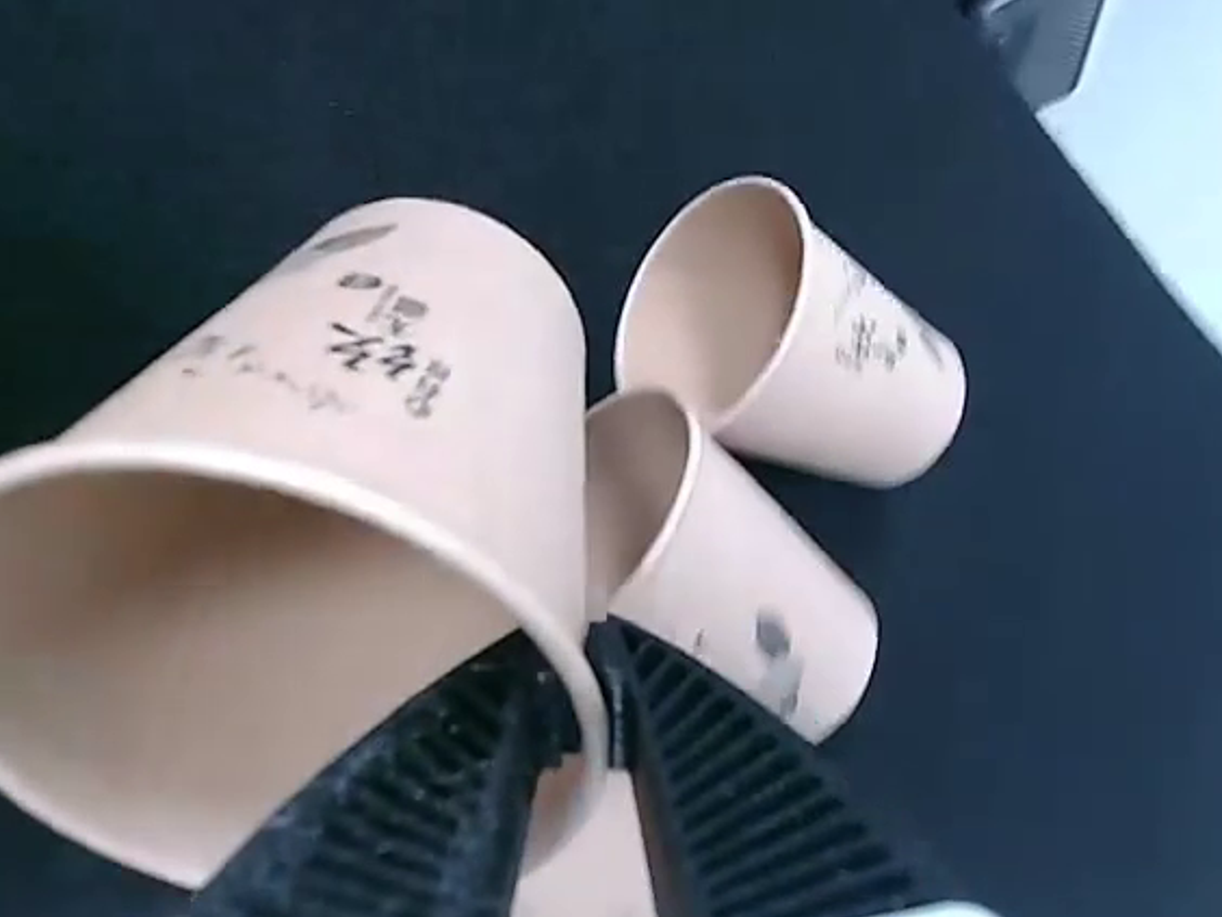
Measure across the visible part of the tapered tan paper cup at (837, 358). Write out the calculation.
True span ≈ 10.6 cm
Edge pixels: (647, 258), (959, 423)
Apparent span = sqrt((959 - 647)^2 + (423 - 258)^2) = 353 px
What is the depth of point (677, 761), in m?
0.105
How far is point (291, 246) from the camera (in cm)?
23.7
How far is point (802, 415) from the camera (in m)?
0.264
